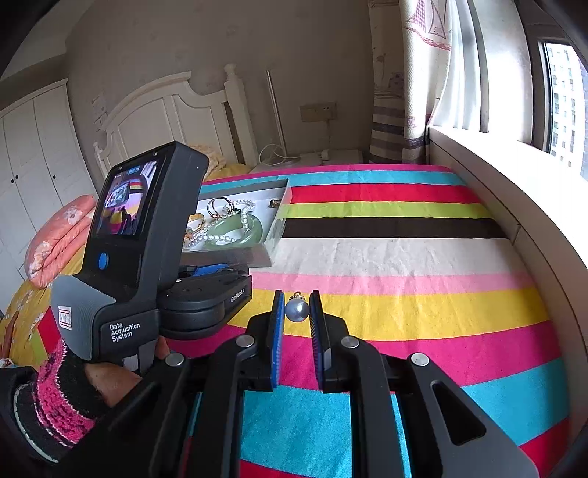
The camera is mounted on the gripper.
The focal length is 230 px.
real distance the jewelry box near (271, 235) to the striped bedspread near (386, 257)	0.12 m
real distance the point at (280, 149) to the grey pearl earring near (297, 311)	1.04 m
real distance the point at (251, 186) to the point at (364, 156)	0.84 m
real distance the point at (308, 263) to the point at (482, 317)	0.18 m
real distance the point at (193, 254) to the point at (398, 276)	0.22 m
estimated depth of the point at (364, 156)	1.02 m
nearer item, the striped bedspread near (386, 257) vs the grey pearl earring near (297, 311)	the grey pearl earring
